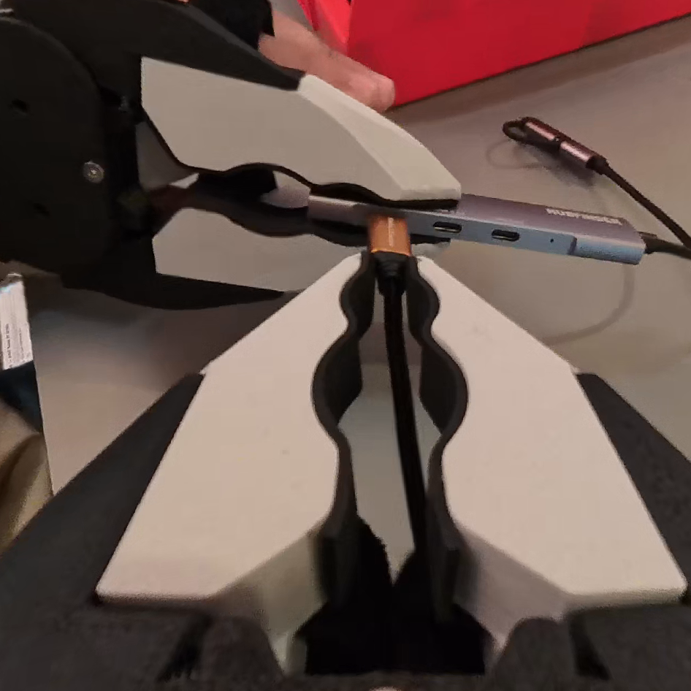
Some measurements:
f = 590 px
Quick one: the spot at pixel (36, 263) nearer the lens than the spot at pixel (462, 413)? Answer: nope
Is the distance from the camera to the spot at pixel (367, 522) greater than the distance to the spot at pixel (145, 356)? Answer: nope
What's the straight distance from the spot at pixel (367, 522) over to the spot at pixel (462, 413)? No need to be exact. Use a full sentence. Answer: The real-world distance between the spot at pixel (367, 522) and the spot at pixel (462, 413) is approximately 6 inches.
